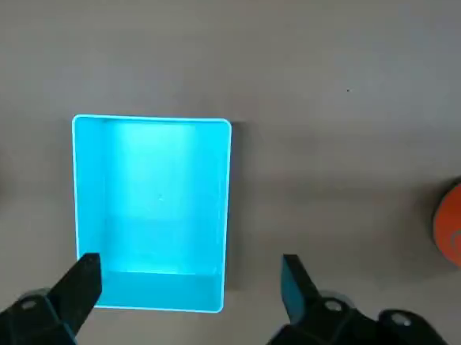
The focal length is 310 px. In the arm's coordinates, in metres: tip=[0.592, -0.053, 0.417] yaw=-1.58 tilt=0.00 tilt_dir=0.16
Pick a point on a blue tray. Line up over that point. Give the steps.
Blue tray: pixel (153, 174)
Going straight down, the gripper lands at: (208, 159)
Error right in the picture ≈ -0.104 m
Error up in the picture ≈ -0.030 m
Picture right, in the arm's axes = (cos(yaw), sin(yaw)) = (cos(-1.58), sin(-1.58)) = (-0.009, -1.000)
Picture up, in the arm's axes = (-sin(yaw), cos(yaw)) = (1.000, -0.009)
Move = error right × picture right + error up × picture up = -0.104 × (-0.009, -1.000) + (-0.030) × (1.000, -0.009) = (-0.029, 0.104) m
New position = tip + move = (0.592, -0.053) + (-0.029, 0.104) = (0.563, 0.051) m
Length of the move = √((-0.029)² + 0.104²) = 0.108 m
Lined up before moving (within 0.02 m)? 0.108 ≥ 0.02, so no
